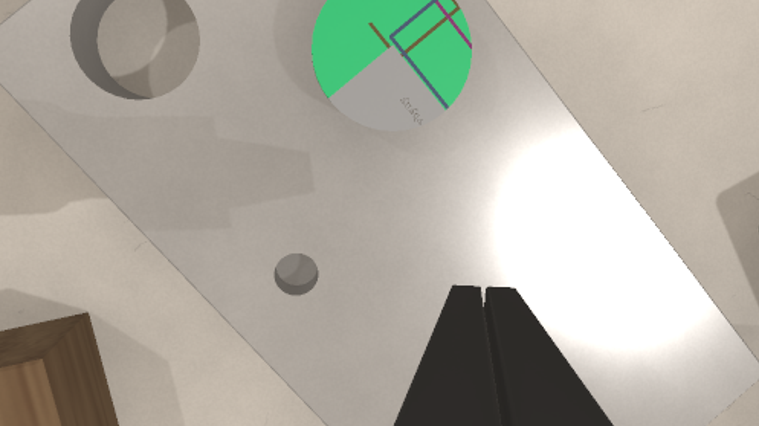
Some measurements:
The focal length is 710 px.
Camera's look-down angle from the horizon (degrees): 79
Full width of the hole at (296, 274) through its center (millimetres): 11
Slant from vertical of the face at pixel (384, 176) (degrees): 90
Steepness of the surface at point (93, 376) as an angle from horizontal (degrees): 90
